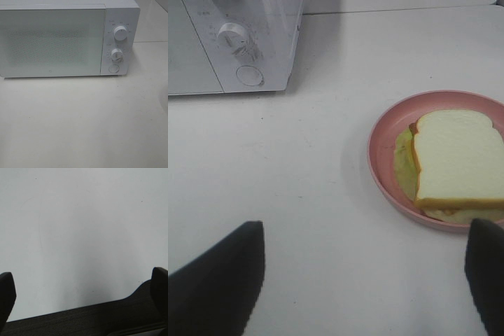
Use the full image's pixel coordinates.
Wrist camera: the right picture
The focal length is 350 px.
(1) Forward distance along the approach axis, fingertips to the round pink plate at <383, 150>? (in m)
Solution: 0.315
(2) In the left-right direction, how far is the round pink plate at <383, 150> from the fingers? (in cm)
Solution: right: 3.0
